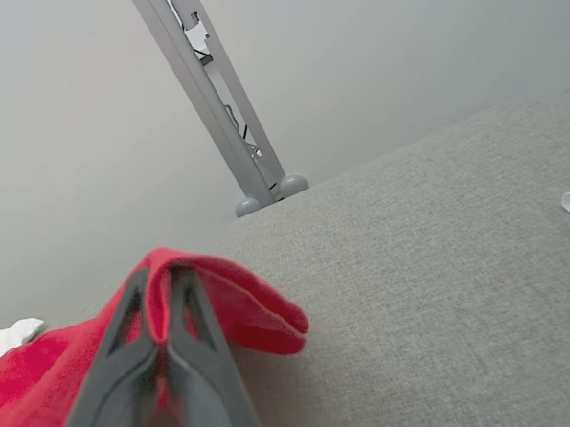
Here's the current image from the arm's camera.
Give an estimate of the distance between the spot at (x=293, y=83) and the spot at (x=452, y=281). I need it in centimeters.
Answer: 45.5 centimeters
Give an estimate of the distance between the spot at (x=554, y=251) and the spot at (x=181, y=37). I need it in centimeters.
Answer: 50.6 centimeters
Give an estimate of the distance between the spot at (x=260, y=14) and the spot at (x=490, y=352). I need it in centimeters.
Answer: 51.3 centimeters
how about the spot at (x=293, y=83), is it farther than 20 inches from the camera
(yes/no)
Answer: yes
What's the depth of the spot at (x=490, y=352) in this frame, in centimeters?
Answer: 22.3 centimeters
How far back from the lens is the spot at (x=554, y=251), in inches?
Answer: 10.2 inches
